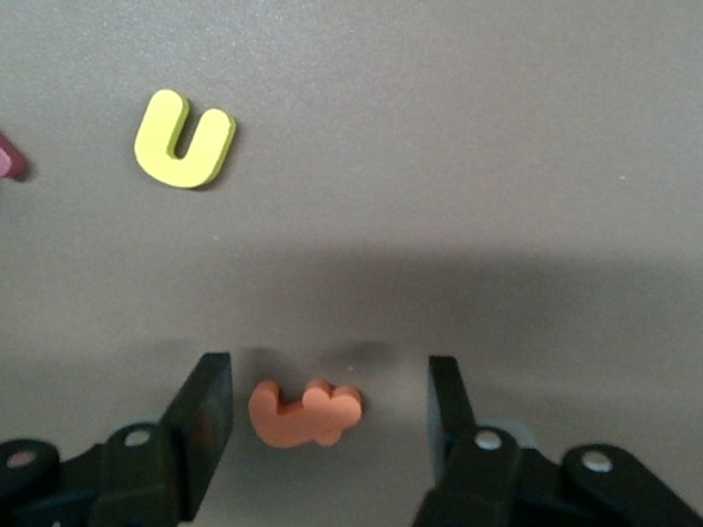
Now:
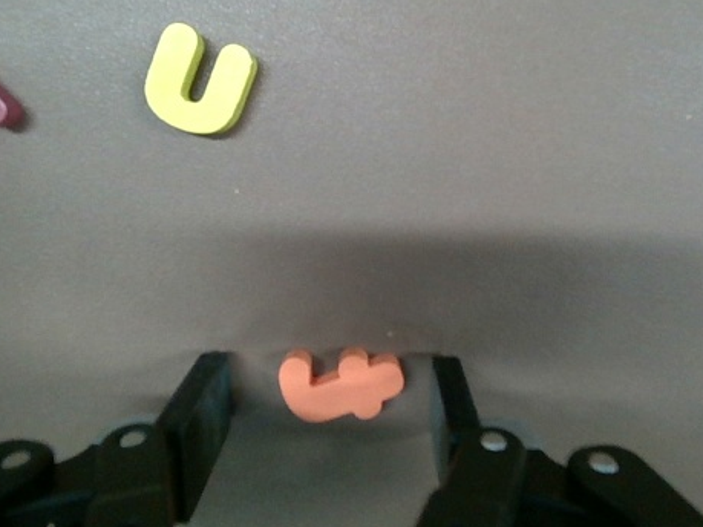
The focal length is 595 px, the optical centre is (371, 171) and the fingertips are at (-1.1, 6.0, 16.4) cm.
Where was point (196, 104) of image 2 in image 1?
[181, 161]
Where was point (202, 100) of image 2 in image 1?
[186, 157]
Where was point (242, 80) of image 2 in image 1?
[222, 141]
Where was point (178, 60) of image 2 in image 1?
[165, 123]
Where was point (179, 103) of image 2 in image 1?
[165, 160]
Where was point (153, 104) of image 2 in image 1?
[142, 161]
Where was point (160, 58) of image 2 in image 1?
[148, 121]
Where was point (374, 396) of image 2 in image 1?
[336, 425]
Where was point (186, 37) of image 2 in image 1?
[172, 102]
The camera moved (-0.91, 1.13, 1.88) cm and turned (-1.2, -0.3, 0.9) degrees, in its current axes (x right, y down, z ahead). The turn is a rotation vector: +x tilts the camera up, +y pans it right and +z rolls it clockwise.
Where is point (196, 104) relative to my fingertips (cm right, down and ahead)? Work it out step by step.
Same point in image 1: (181, 161)
Lens distortion: small
Corrected for the turn = (181, 161) rotated by (1.2, 0.3, -0.9) degrees = (184, 152)
Shift in y = 152 - 104 = 48 px
Pixels from centre = 152 - 171 = -19 px
Depth = (focal length * move down - pixels from centre * move ahead) / shift = (595 * 1.13 - (-19) * 1.88) / 48 = (672.35 - (-35.72)) / 48 = 708.07 / 48 = 14.8 cm
Right of the camera = (x - centre x) * depth / focal length = (196 - 371) * 14.8 / 595 = -4.4 cm
Down from the camera = (y - centre y) * depth / focal length = (104 - 171) * 14.8 / 595 = -1.7 cm
From the fingertips = (right, down, depth) - fingertips = (-4.4, -1.7, 14.8) - (-1.1, 6.0, 16.4) = (-3.3, -7.7, -1.6) cm
Between the fingers? no
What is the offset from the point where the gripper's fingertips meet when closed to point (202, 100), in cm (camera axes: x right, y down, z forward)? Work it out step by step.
Same point in image 1: (186, 157)
Lens distortion: small
Corrected for the turn = (186, 157) rotated by (1.2, 0.3, -0.9) degrees = (189, 147)
Shift in y = 147 - 100 = 47 px
Pixels from centre = 147 - 171 = -24 px
Depth = (focal length * move down - pixels from centre * move ahead) / shift = (595 * 1.13 - (-24) * 1.88) / 47 = (672.35 - (-45.12)) / 47 = 717.47 / 47 = 15.3 cm
Right of the camera = (x - centre x) * depth / focal length = (202 - 371) * 15.3 / 595 = -4.3 cm
Down from the camera = (y - centre y) * depth / focal length = (100 - 171) * 15.3 / 595 = -1.8 cm
From the fingertips = (right, down, depth) - fingertips = (-4.3, -1.8, 15.3) - (-1.1, 6.0, 16.4) = (-3.2, -7.8, -1.1) cm
Between the fingers? no
